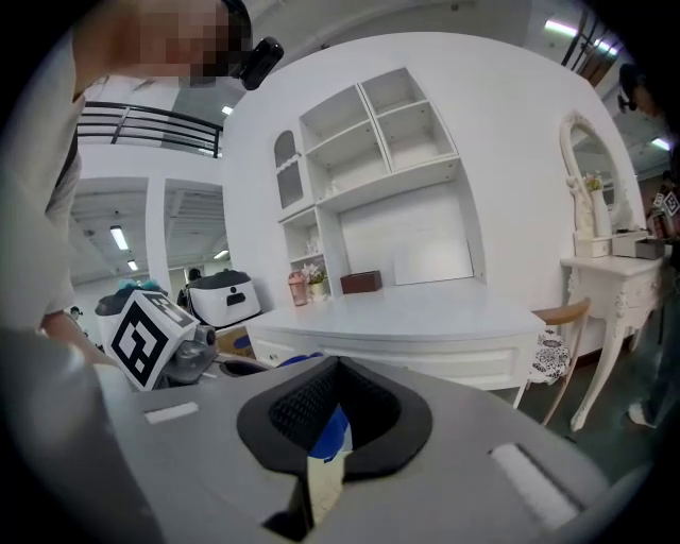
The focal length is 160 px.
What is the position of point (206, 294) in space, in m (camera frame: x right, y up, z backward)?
(-1.027, -0.162, -1.013)

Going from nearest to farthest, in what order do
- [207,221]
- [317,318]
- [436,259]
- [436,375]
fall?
[436,375] < [317,318] < [436,259] < [207,221]

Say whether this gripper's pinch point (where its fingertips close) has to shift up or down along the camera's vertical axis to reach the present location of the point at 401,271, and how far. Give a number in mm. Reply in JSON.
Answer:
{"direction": "up", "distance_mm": 65}

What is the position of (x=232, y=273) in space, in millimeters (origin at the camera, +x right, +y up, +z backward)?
(-925, 1, -1213)

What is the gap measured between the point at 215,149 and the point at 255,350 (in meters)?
3.026

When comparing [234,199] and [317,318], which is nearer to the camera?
[317,318]

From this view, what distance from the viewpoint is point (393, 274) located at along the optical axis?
0.908 meters

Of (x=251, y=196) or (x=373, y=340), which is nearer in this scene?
(x=373, y=340)

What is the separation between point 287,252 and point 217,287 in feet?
2.234

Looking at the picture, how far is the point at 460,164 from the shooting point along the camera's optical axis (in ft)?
1.593

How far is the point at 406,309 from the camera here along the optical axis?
483mm

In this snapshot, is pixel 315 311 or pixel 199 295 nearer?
pixel 315 311

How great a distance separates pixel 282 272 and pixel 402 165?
121.4 cm

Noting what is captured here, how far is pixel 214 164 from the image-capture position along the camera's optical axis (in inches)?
64.92

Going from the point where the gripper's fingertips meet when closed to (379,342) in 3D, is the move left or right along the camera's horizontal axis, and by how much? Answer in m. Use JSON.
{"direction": "right", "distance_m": 0.100}

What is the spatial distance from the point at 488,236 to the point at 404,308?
43.7 centimetres

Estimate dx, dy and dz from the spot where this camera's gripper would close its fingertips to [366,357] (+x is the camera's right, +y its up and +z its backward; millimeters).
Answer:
(72, -164, -278)

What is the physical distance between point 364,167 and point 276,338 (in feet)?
3.408

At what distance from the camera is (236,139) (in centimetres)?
150.9

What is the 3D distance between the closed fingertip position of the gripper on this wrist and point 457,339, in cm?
30.6

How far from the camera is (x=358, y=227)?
3.198ft

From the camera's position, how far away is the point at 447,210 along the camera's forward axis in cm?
71.8

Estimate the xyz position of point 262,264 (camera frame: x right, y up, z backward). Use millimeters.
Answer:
(-770, 95, -1492)

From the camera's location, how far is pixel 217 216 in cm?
284.1

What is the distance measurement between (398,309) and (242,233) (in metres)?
1.794

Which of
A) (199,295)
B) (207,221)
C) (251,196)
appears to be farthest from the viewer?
(207,221)

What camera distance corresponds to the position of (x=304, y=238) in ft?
3.606
